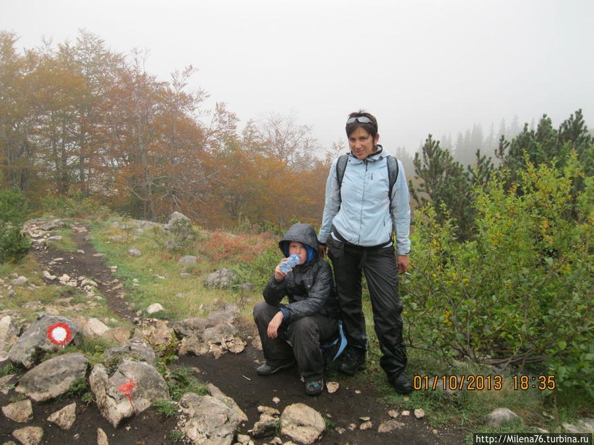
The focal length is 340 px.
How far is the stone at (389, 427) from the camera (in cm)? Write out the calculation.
Opposite edges: (377, 430), (404, 424)
True size ~ 19.3 cm
Size in pixels = sqrt((404 - 377)**2 + (430 - 424)**2) = 28 px
Distance = focal length * true size / size in pixels = 340 * 19.3 / 28 = 234.4 cm
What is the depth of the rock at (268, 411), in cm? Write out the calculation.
Opposite edges: (257, 409), (280, 413)
True size ~ 17.6 cm
Size in pixels = sqrt((280 - 257)**2 + (413 - 409)**2) = 23 px
Distance = focal length * true size / size in pixels = 340 * 17.6 / 23 = 260.2 cm
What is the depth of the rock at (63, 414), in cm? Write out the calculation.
Opposite edges: (47, 418), (75, 418)
True size ~ 17.4 cm
Size in pixels = 75 - 47 = 28 px
Distance = focal length * true size / size in pixels = 340 * 17.4 / 28 = 211.3 cm
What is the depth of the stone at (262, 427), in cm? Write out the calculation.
Opposite edges: (249, 430), (276, 430)
True size ~ 18.2 cm
Size in pixels = 276 - 249 = 27 px
Distance = focal length * true size / size in pixels = 340 * 18.2 / 27 = 229.2 cm
